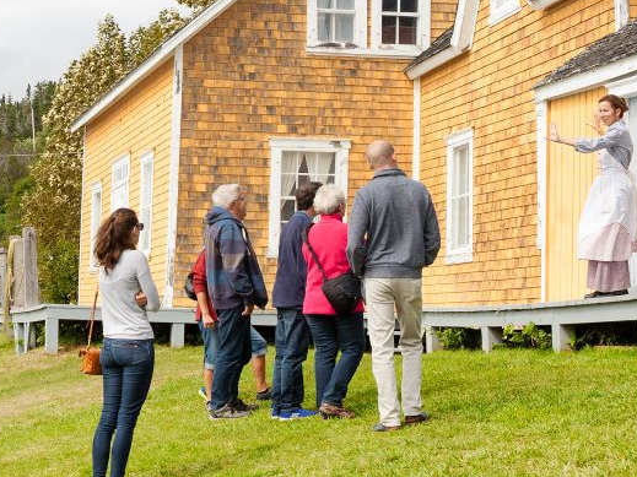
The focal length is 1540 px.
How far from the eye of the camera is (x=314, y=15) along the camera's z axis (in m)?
20.1

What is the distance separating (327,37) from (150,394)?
8271 millimetres

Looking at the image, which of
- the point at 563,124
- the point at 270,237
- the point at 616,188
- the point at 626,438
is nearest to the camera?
the point at 626,438

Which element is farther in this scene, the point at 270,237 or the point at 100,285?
the point at 270,237

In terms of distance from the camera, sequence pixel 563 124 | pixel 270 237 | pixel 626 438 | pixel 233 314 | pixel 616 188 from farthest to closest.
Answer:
pixel 270 237
pixel 563 124
pixel 616 188
pixel 233 314
pixel 626 438

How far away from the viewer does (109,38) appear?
3980 centimetres

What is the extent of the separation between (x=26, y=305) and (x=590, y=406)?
13.4m

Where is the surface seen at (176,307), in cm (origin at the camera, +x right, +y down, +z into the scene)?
(-169, 83, 1863)

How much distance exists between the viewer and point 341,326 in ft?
32.5

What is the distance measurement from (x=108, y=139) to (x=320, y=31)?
18.3 ft

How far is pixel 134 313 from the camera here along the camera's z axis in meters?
8.18

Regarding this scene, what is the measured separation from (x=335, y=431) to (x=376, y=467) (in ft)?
4.47

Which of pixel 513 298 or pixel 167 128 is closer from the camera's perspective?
pixel 513 298

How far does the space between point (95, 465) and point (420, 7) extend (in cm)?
1315

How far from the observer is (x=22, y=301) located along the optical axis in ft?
73.6

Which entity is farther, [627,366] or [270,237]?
[270,237]

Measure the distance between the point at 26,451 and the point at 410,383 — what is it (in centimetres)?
305

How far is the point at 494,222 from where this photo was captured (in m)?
16.7

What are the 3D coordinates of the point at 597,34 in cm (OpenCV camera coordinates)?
(255, -192, 1541)

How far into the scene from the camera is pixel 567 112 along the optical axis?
48.9 ft

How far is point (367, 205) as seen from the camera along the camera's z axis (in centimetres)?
955

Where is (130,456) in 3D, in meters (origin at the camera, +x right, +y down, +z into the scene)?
(-1.21, 1.43, 10.07)

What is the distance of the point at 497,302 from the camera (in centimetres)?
1657
